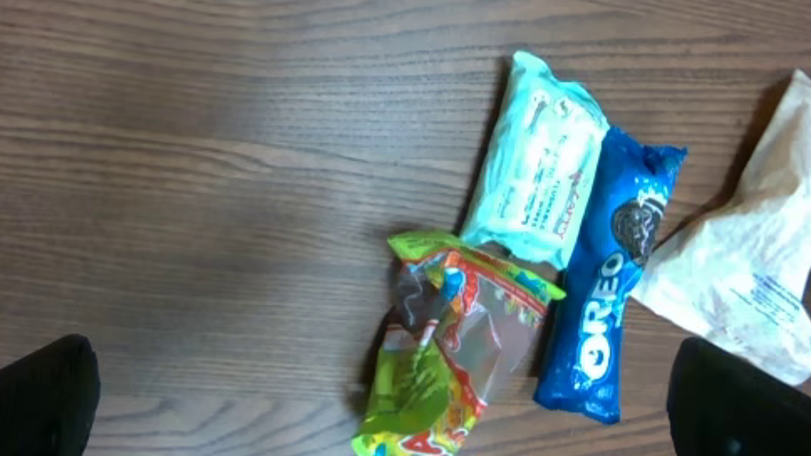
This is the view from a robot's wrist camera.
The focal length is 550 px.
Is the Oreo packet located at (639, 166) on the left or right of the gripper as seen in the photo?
Right.
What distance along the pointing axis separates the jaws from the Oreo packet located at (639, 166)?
Approximately 24 cm.
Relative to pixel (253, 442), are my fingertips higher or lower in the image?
Higher.
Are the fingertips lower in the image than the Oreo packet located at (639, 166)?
Yes.
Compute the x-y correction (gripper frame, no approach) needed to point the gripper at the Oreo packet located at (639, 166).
Right: 17 cm, then down: 7 cm.
